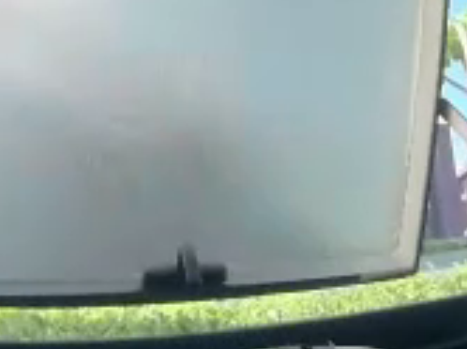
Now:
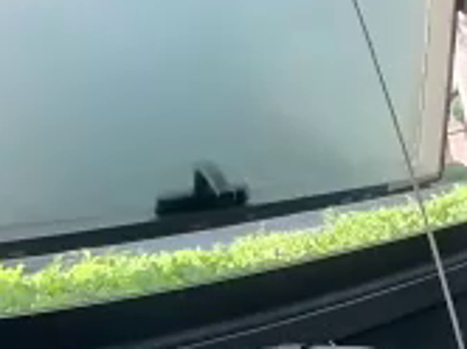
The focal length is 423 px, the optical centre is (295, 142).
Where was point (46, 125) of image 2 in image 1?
[55, 200]
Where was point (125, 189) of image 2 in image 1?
[117, 259]
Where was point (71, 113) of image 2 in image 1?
[77, 193]
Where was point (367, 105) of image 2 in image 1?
[346, 198]
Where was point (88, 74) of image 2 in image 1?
[93, 161]
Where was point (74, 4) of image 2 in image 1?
[85, 102]
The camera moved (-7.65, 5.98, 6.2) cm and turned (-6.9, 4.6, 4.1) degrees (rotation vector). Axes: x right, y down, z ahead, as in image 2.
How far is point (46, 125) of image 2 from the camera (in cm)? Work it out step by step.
Same point in image 1: (55, 200)
Lens distortion: too large to triangulate
Depth by eye ≈ 43.2 cm
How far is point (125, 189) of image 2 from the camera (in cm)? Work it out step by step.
Same point in image 1: (117, 259)
Lens distortion: too large to triangulate
Depth by eye ≈ 48.4 cm
